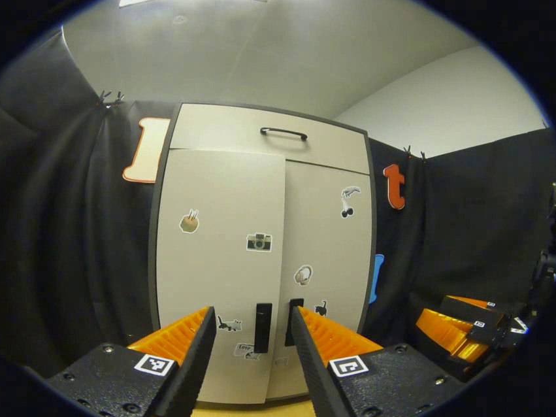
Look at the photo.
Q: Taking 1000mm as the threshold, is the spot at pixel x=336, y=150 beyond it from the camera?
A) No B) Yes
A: A
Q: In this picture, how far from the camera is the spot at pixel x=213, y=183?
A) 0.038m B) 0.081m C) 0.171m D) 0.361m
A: D
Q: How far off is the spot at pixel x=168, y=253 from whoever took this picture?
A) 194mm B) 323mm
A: B
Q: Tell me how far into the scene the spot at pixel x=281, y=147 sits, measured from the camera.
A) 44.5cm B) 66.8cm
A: A
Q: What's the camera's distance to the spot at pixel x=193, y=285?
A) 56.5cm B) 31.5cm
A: B
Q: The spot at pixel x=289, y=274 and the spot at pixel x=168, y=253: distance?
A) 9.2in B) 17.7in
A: A
